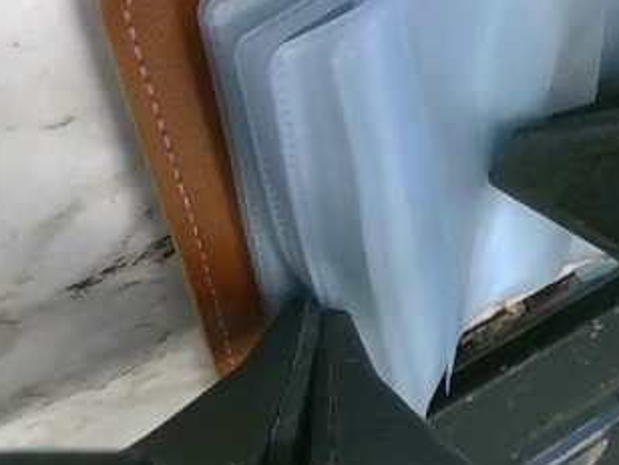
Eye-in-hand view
Question: The point at <513, 355> and the point at <222, 151>: which is further from the camera?
Answer: That's the point at <513, 355>.

Question: distance the point at <513, 355> and the point at <222, 151>
(in inches)
Answer: Straight line: 5.5 inches.

Question: Estimate the camera's range to the point at <29, 323>. (in inches)
Answer: Around 5.2 inches.

Question: Figure out whether the point at <13, 292> or the point at <517, 377> is nearer the camera.
Answer: The point at <13, 292> is in front.

